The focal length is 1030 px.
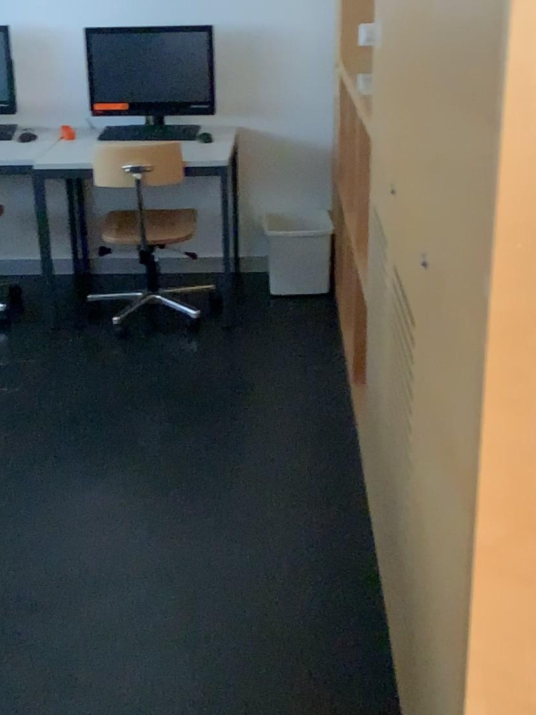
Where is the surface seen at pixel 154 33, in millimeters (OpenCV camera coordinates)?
(-509, -1458, 4547)

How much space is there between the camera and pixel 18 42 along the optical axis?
15.5 feet

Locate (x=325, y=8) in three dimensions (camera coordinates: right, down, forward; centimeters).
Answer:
(26, -160, 468)

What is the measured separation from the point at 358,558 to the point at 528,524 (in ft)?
4.77

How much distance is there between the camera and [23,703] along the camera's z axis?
7.40 feet

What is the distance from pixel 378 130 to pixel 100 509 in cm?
141

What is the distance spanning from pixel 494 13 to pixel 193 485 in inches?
86.2

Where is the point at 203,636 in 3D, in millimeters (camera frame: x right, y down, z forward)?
(-155, 660, 2478)

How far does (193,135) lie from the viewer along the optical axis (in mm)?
4536

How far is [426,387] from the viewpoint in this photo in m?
1.95

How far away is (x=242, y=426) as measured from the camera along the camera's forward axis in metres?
3.51

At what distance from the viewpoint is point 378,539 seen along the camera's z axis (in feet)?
7.93

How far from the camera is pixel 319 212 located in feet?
15.9

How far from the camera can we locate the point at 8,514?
299 centimetres

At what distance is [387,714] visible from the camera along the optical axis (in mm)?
2214
